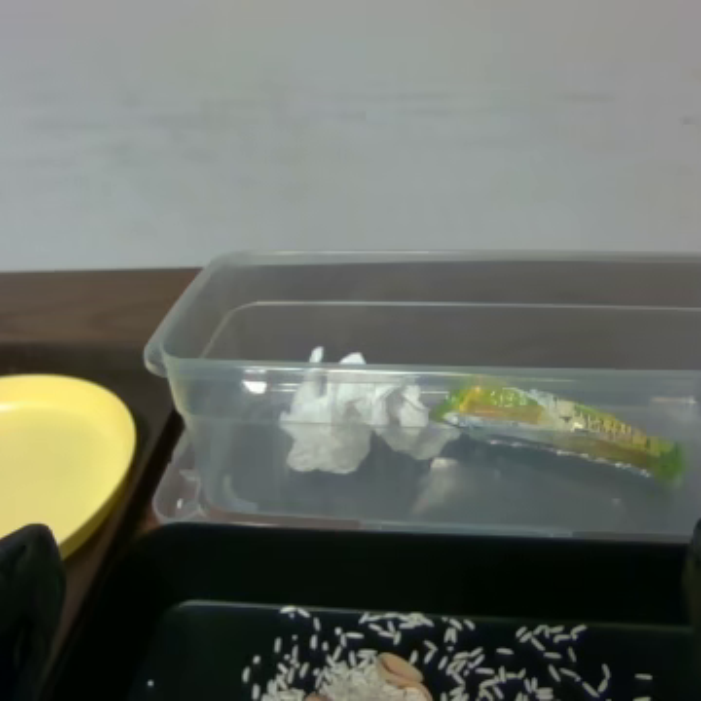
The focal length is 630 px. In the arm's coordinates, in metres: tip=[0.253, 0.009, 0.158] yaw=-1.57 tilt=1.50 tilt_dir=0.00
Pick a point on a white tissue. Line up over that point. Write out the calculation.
White tissue: pixel (337, 409)
Where the gripper would land: below the image
Offset right in the image: about -0.016 m
Offset up in the image: about 0.170 m
Image right, in the arm's axes = (cos(yaw), sin(yaw)) = (cos(-1.57), sin(-1.57)) = (0.001, -1.000)
Image up, in the arm's axes = (-sin(yaw), cos(yaw)) = (1.000, 0.001)
Move = offset right * image right + offset up * image up = -0.016 * (0.001, -1.000) + 0.170 * (1.000, 0.001) = (0.170, 0.016) m
New position = tip + move = (0.253, 0.009) + (0.170, 0.016) = (0.423, 0.025) m
Distance to move = sqrt(0.170^2 + 0.016^2) = 0.171 m
Lined up before moving (within 0.02 m)? 0.171 >= 0.02, so no
